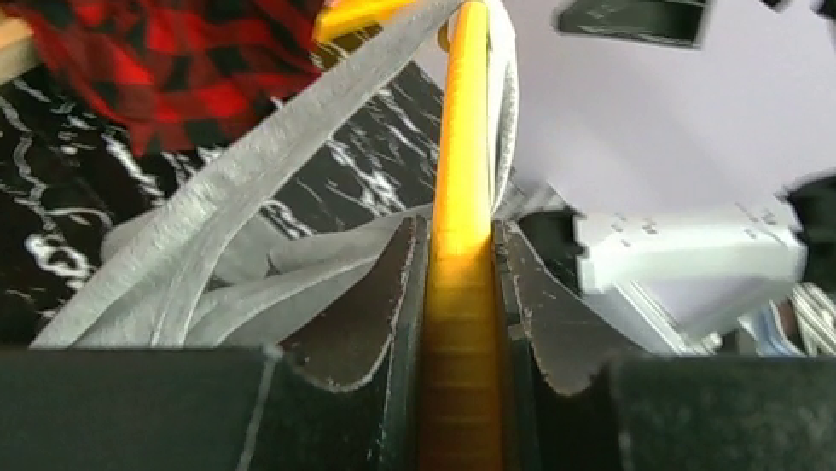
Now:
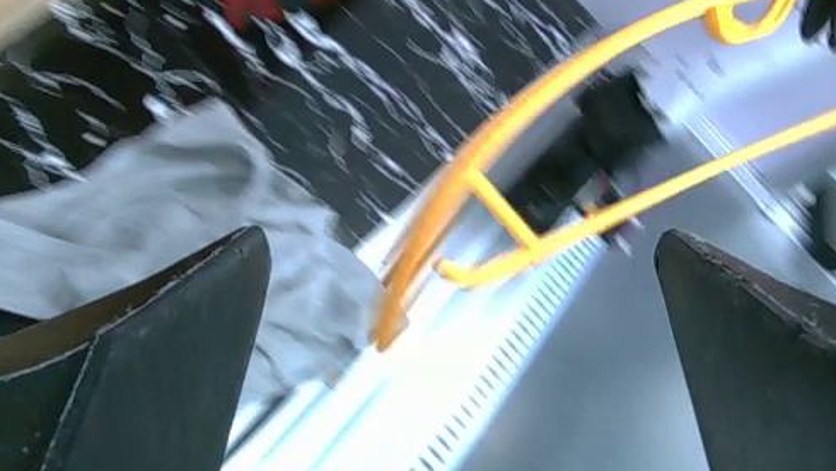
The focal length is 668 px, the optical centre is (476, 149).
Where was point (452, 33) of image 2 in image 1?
[373, 175]
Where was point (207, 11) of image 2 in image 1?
[109, 140]
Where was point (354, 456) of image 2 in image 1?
out of view
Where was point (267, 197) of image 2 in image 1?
hidden
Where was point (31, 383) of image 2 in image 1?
on the gripper
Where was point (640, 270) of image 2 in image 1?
hidden
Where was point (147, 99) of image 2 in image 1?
[27, 238]
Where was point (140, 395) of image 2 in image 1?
on the gripper
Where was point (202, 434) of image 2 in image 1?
on the gripper
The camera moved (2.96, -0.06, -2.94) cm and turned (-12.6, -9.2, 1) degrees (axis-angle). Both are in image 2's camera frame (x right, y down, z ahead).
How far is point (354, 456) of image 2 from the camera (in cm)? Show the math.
Same point in image 1: out of view, so can't triangulate
Estimated depth ≈ 47.5 cm
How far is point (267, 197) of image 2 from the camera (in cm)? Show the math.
Same point in image 1: hidden, so can't triangulate
Estimated depth ≈ 47.0 cm
